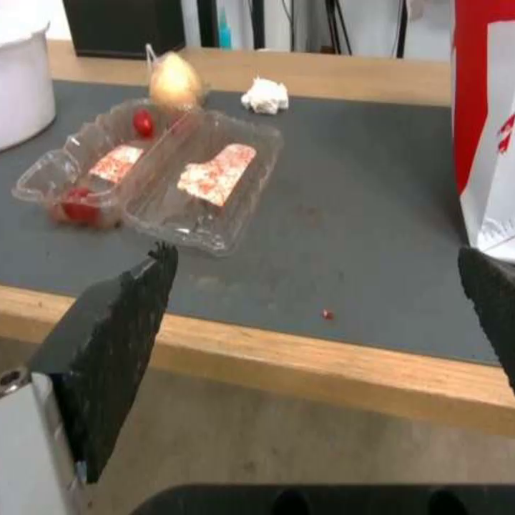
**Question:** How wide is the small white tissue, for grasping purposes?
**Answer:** 63 mm

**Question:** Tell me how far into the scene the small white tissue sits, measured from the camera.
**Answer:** 510 mm

